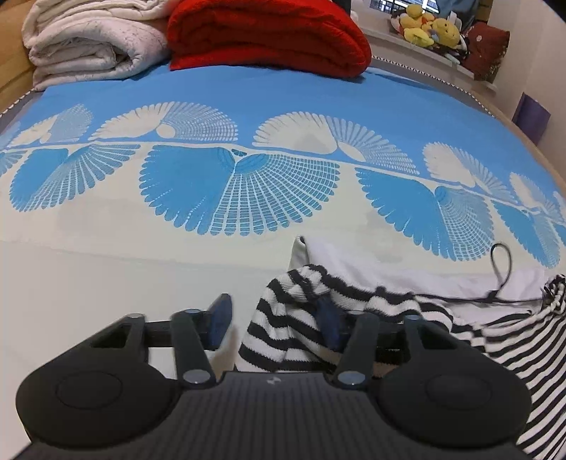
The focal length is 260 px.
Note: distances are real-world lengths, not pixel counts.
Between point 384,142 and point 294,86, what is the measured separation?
26.6cm

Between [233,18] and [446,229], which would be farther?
[233,18]

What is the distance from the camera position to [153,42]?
0.506 m

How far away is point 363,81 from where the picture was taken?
669 millimetres

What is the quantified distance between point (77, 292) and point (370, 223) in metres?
0.331

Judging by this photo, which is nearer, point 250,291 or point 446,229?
point 250,291

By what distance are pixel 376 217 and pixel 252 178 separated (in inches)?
6.41

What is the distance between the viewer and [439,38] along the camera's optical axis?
2.845ft

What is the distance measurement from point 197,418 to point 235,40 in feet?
2.475

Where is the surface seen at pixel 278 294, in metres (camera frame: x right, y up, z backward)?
(0.000, -0.040, -0.177)

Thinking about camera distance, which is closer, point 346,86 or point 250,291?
point 250,291

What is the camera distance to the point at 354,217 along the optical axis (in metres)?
0.302

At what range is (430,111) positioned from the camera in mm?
615

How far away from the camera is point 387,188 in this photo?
35.2cm

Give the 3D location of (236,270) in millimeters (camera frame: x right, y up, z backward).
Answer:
(-38, -32, -238)

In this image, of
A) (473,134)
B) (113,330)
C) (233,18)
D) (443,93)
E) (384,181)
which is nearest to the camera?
(113,330)

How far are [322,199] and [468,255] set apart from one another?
221 mm

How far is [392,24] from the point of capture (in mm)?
986

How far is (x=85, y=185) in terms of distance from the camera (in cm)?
28.5

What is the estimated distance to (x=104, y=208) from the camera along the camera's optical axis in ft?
0.869

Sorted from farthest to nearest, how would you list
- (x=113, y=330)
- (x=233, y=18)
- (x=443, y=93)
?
(x=443, y=93)
(x=233, y=18)
(x=113, y=330)

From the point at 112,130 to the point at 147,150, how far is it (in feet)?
0.402

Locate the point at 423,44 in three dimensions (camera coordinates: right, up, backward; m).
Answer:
(0.706, 0.930, -0.870)
